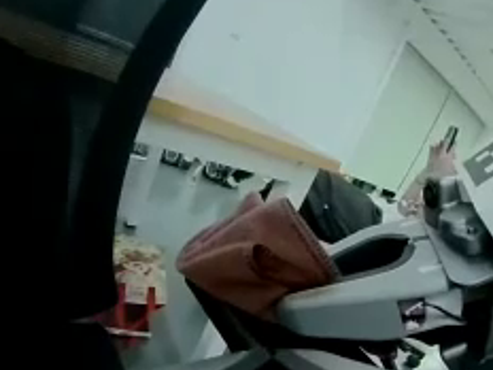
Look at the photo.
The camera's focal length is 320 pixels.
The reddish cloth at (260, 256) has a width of 2.9 inches.
